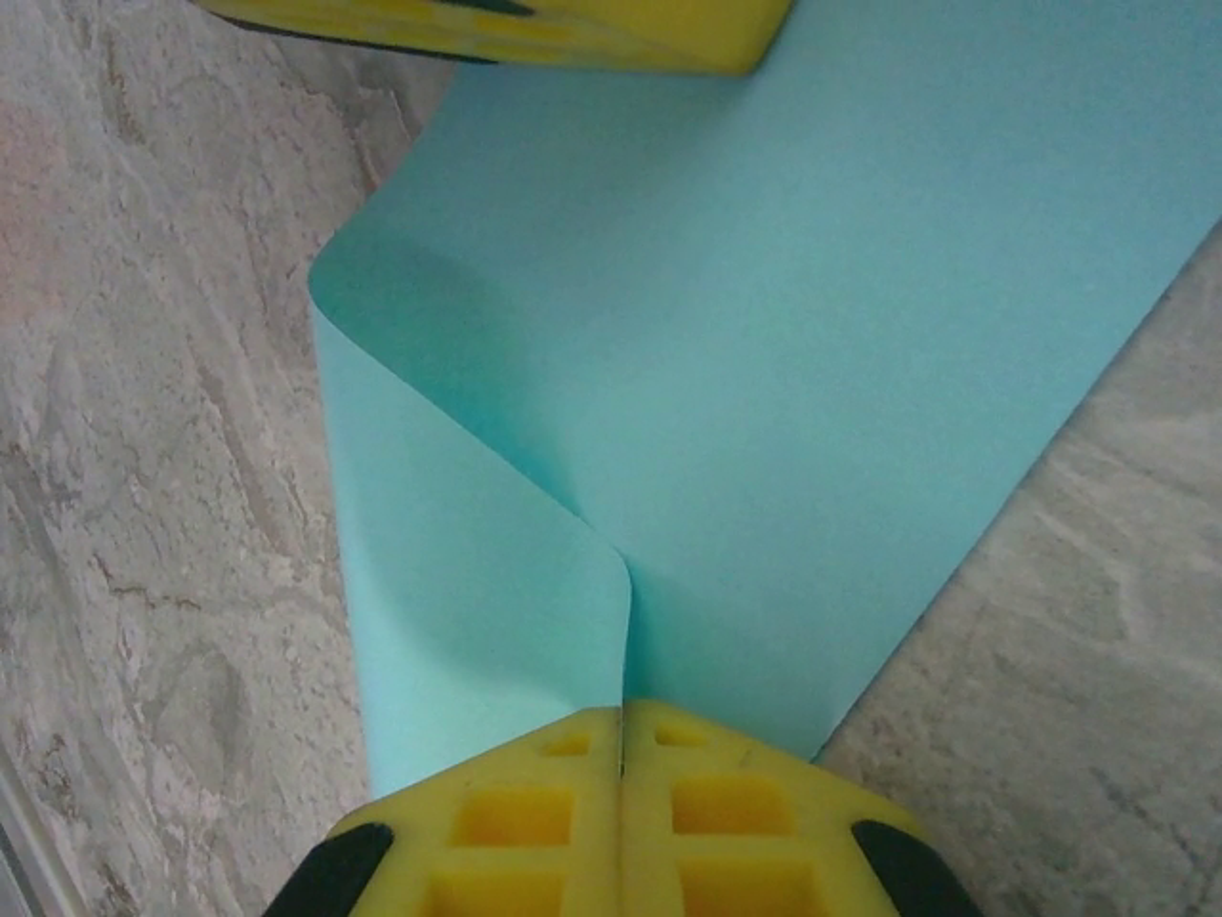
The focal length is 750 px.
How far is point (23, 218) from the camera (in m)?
0.200
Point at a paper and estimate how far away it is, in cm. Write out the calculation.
Position in the image: (778, 319)
Edge pixels: (759, 73), (817, 747)
Size in the image = √((817 - 759)² + (747 - 73)²) = 676 px
Real size ≈ 7.8 cm
Depth = focal length · real size / size in the image = 750 · 7.8 / 676 = 8.7 cm
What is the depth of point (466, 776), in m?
0.073
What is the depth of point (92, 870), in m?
0.176
